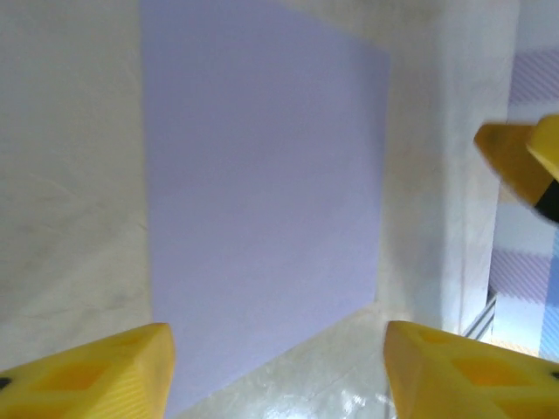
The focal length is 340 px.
Looking through the camera, point (493, 44) is about 43.7 cm away.
Point (469, 345) is at a depth of 7.4 cm.
The picture puts point (204, 241) at a depth of 15.2 cm.
Checking point (18, 58) against point (459, 175), the farther from the camera turns out to be point (459, 175).
Between point (424, 313) and point (334, 347), the one more in the foreground is point (334, 347).
